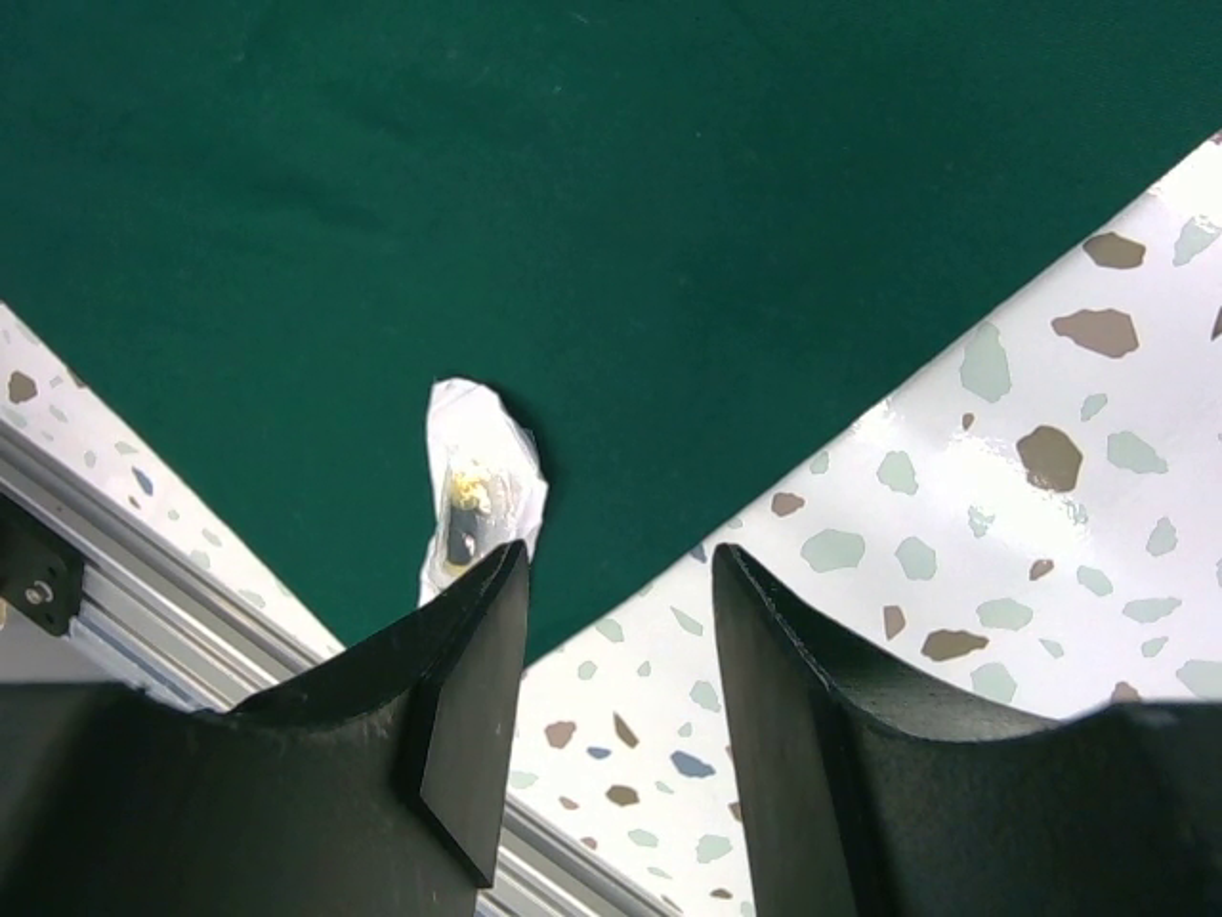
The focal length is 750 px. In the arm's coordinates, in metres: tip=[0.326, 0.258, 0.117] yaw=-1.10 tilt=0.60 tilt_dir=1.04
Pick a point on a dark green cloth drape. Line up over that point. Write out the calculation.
Dark green cloth drape: pixel (694, 224)
Where the gripper would land: (735, 413)
Error right in the picture ≈ -0.014 m
Error up in the picture ≈ 0.058 m
Picture right, in the arm's axes = (cos(yaw), sin(yaw)) = (cos(-1.10), sin(-1.10)) = (0.454, -0.891)
Picture up, in the arm's axes = (-sin(yaw), cos(yaw)) = (0.891, 0.454)
Move = error right · picture right + error up · picture up = -0.014 · (0.454, -0.891) + 0.058 · (0.891, 0.454) = (0.045, 0.039) m
Target = tip + move = (0.326, 0.258) + (0.045, 0.039) = (0.371, 0.297) m
Distance to move = √(0.045² + 0.039²) = 0.060 m
Lined up to begin with (within 0.02 m)? 0.060 ≥ 0.02, so no
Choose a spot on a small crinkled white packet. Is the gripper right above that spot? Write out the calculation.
Small crinkled white packet: pixel (489, 488)
Where the gripper would land: (735, 413)
Error right in the picture ≈ -0.090 m
Error up in the picture ≈ -0.037 m
Picture right, in the arm's axes = (cos(yaw), sin(yaw)) = (cos(-1.10), sin(-1.10)) = (0.454, -0.891)
Picture up, in the arm's axes = (-sin(yaw), cos(yaw)) = (0.891, 0.454)
Move = error right · picture right + error up · picture up = -0.090 · (0.454, -0.891) + (-0.037) · (0.891, 0.454) = (-0.074, 0.063) m
Target = tip + move = (0.326, 0.258) + (-0.074, 0.063) = (0.252, 0.321) m
Distance to move = √((-0.074)² + 0.063²) = 0.097 m
Lined up (within 0.02 m)? 0.097 ≥ 0.02, so no
